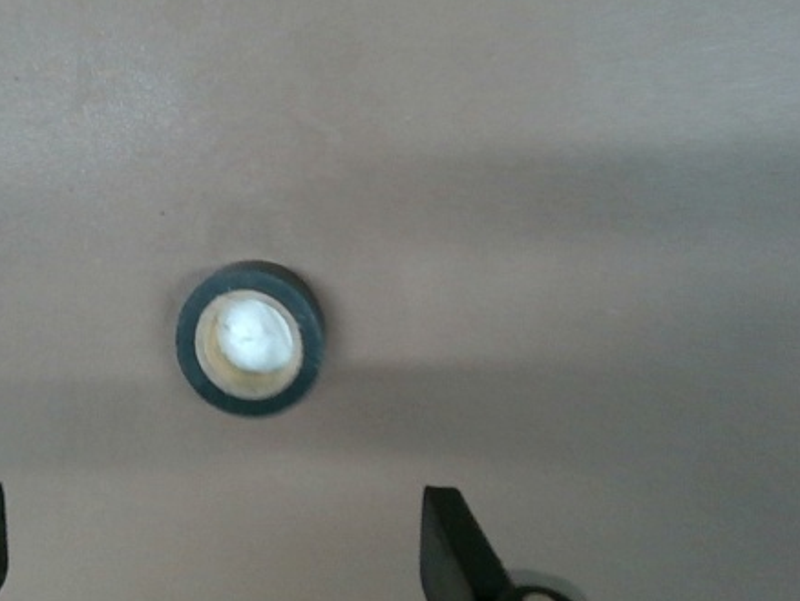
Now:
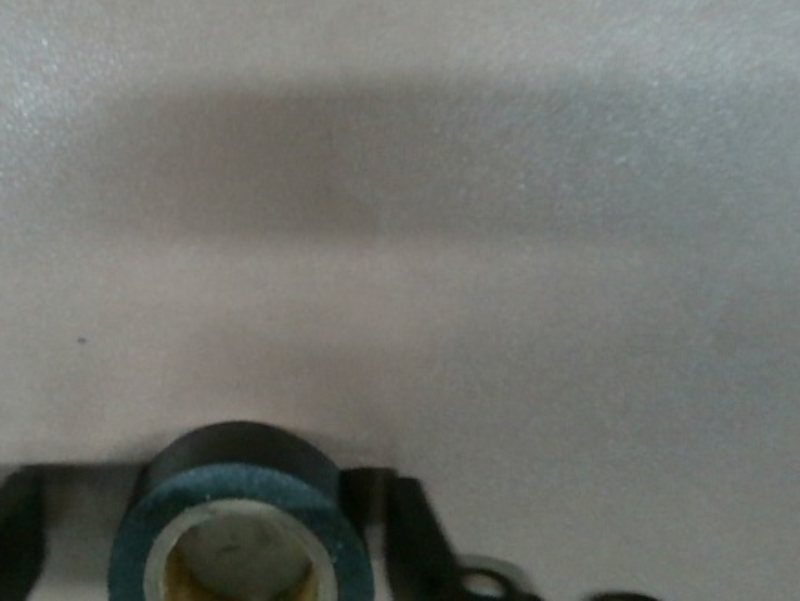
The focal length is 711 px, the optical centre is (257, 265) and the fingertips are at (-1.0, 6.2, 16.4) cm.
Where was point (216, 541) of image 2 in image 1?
[241, 332]
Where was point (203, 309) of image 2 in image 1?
[231, 195]
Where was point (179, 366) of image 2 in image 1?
[221, 226]
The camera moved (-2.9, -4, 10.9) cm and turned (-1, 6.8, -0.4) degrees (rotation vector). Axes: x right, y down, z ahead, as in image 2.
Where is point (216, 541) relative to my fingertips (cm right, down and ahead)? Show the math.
In image 1: (241, 332)
Lens distortion: small
With the camera's turn undone = (241, 332) rotated by (1, -6.8, 0.4) degrees = (156, 320)
Disparity in y = 320 - 541 = -221 px
Pixels from centre = 320 - 265 = 55 px
Depth = (focal length × move down - pixels from centre × move ahead) / disparity = (711 × (-4) - 55 × 10.9) / (-221) = (-2844 - 599.5) / (-221) = -3443.5 / (-221) = 15.6 cm
Right of the camera = (x - centre x) × depth / focal length = (216 - 257) × 15.6 / 711 = -0.9 cm
Down from the camera = (y - centre y) × depth / focal length = (541 - 265) × 15.6 / 711 = 6.1 cm
Offset = (right, down, depth) - fingertips = (-0.9, 6.1, 15.6) - (-1.0, 6.2, 16.4) = (0.1, -0.1, -0.8) cm
Would closing now pinch that exact spot? yes
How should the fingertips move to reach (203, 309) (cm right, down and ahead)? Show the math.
In image 1: (231, 195)
Lens distortion: small
With the camera's turn undone = (231, 195) rotated by (1, -6.8, 0.4) degrees = (146, 181)
Disparity in y = 181 - 309 = -128 px
Pixels from centre = 181 - 265 = -84 px
Depth = (focal length × move down - pixels from centre × move ahead) / disparity = (711 × (-4) - (-84) × 10.9) / (-128) = (-2844 - (-915.6)) / (-128) = -1928.4 / (-128) = 15.1 cm
Right of the camera = (x - centre x) × depth / focal length = (203 - 257) × 15.1 / 711 = -1.1 cm
Down from the camera = (y - centre y) × depth / focal length = (309 - 265) × 15.1 / 711 = 0.9 cm
Offset = (right, down, depth) - fingertips = (-1.1, 0.9, 15.1) - (-1.0, 6.2, 16.4) = (-0.1, -5.3, -1.3) cm
Would closing now pinch that exact spot? no
